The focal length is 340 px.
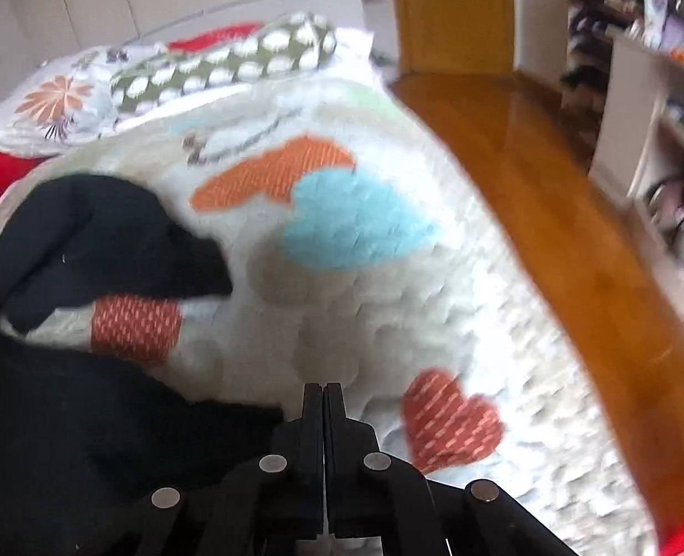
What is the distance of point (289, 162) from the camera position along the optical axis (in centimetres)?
23.5

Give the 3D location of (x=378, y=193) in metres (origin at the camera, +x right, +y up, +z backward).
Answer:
(0.023, 0.053, -0.210)

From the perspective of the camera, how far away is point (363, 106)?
347mm

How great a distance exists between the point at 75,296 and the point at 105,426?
11.3cm

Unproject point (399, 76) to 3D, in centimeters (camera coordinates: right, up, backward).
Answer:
(45.7, 151.2, -223.0)

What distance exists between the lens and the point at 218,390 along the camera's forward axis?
5.15 inches

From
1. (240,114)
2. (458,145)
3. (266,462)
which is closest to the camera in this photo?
(266,462)

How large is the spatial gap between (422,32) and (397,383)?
2825 mm

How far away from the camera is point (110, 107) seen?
546 mm

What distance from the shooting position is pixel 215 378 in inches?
5.31

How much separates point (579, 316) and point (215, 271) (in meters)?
0.924

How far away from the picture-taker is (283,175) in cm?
22.5

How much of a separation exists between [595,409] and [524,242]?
936mm

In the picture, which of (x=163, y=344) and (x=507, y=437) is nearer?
(x=507, y=437)

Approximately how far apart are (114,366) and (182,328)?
3.9 centimetres

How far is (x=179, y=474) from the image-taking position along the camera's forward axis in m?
0.095

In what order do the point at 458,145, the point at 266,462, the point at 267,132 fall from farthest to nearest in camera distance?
the point at 458,145, the point at 267,132, the point at 266,462

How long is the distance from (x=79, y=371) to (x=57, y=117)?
2.177ft

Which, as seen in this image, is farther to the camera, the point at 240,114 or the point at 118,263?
the point at 240,114

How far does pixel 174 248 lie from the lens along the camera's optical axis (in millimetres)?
178

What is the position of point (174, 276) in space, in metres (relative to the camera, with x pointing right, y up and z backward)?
(-0.090, 0.002, -0.169)

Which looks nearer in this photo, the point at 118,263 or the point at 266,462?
the point at 266,462

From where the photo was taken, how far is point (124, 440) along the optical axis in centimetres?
9.9
